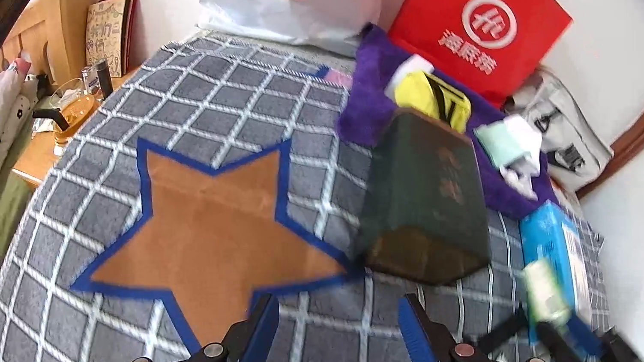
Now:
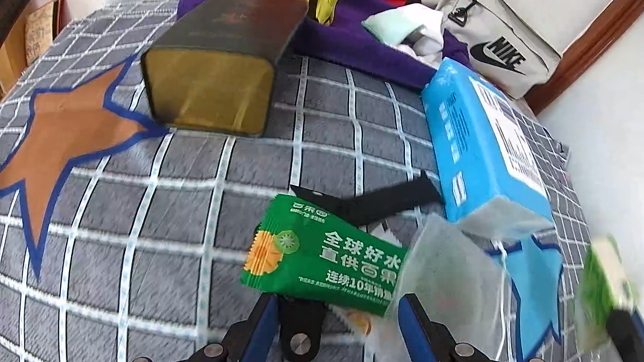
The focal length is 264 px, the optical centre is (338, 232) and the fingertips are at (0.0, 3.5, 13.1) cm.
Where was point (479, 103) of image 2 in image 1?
[567, 254]
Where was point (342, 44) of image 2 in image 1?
[482, 184]
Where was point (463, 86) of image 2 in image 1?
[559, 237]
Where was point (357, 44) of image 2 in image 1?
[492, 186]
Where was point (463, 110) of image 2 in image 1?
[557, 262]
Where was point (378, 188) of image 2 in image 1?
[498, 324]
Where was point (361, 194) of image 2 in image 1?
[491, 331]
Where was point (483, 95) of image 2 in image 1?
[569, 242]
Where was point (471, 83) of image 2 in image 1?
[563, 232]
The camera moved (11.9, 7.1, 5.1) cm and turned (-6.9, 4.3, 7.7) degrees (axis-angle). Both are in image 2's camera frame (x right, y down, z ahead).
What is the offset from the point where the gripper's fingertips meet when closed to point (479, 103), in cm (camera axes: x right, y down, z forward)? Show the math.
Match in image 1: (567, 254)
Lens distortion: too large to triangulate
Depth by eye: about 17.4 cm
Right of the camera: about 11.5 cm
Down from the camera: about -10.5 cm
Offset = (right, down, depth) - fingertips = (11.5, -10.5, 17.4) - (0.0, 3.5, 13.1) = (11.5, -14.0, 4.3) cm
If I closed now, would that point be between the fingertips? no
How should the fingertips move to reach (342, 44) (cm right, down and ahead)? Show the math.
Match in image 1: (482, 184)
Lens distortion: too large to triangulate
Depth by eye: about 19.5 cm
Right of the camera: about 0.3 cm
Down from the camera: about -17.0 cm
Offset = (right, down, depth) - fingertips = (0.3, -17.0, 19.5) - (0.0, 3.5, 13.1) = (0.3, -20.5, 6.4) cm
If I closed now, would that point be between the fingertips? no
